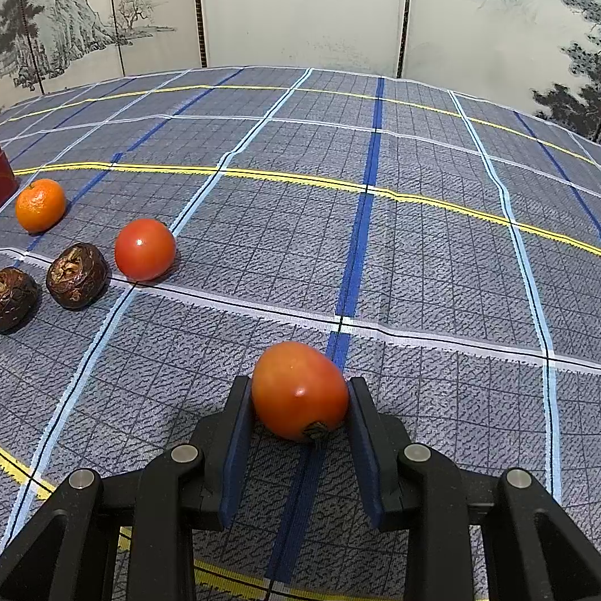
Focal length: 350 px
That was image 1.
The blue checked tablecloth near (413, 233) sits 19.0 centimetres from the camera.
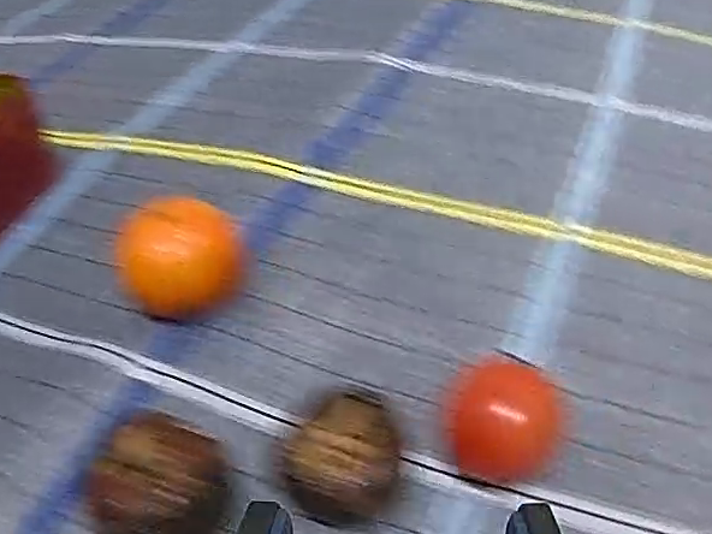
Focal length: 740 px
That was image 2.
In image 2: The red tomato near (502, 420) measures 3.2 centimetres across.
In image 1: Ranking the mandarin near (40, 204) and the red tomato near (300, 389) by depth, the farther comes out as the mandarin.
